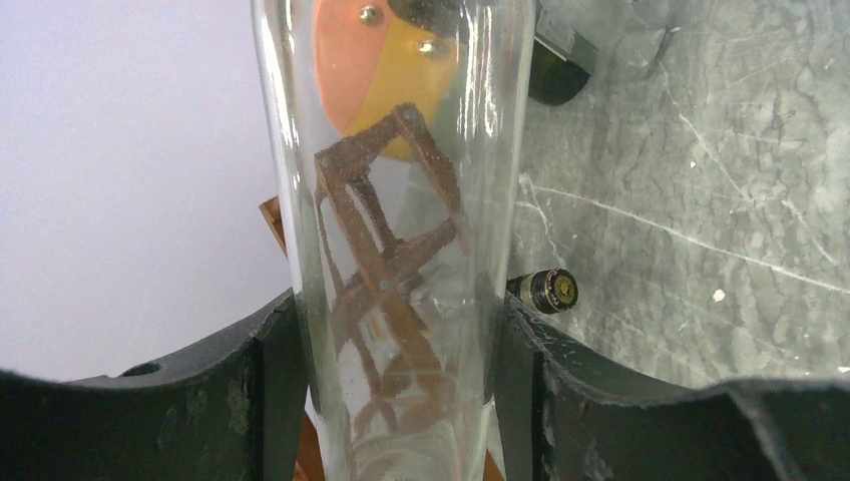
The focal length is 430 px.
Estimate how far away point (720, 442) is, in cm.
3.7
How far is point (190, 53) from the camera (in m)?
0.57
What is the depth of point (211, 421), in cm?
6.7
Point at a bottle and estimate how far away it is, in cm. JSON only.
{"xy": [544, 290], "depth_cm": 27.8}
